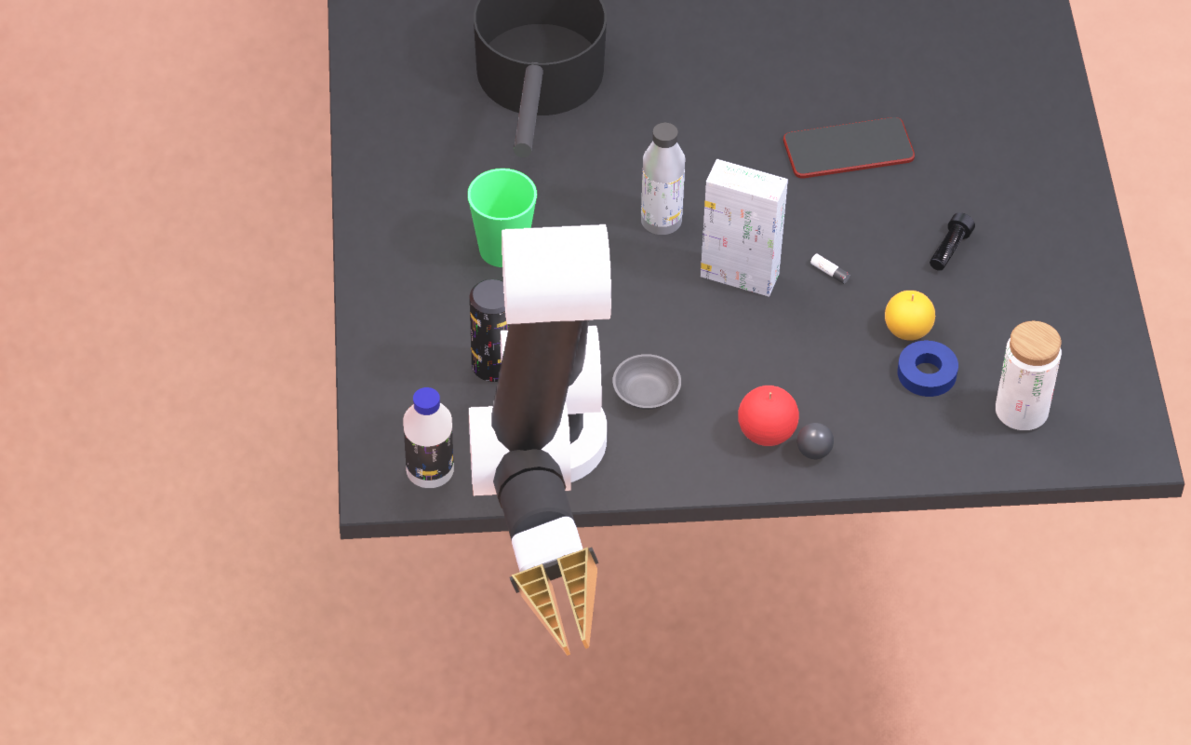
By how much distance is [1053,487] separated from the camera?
350.4cm

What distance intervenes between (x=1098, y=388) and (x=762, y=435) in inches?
16.59

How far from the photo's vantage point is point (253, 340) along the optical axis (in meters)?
4.687

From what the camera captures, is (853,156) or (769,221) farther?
(853,156)

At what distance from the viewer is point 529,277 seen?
3.125 metres

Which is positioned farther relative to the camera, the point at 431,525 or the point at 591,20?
the point at 591,20

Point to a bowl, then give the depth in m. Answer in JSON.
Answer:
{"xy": [647, 381], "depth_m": 3.589}

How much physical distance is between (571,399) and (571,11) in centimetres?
73.1

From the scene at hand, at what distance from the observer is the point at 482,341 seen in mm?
3531

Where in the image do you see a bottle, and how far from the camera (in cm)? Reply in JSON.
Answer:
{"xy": [428, 440], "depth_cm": 342.2}

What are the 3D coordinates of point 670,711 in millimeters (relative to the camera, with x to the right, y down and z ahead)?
(106, 479, 4275)

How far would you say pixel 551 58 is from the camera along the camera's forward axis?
12.867 feet

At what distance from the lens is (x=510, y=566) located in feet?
14.523

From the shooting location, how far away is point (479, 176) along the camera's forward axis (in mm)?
3659

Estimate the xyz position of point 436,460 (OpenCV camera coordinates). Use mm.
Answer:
(-182, 101, 3453)

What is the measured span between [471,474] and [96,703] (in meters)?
1.012

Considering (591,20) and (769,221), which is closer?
(769,221)

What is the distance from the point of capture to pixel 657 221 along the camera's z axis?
3720 mm

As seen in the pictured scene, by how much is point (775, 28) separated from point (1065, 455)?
76.8 cm
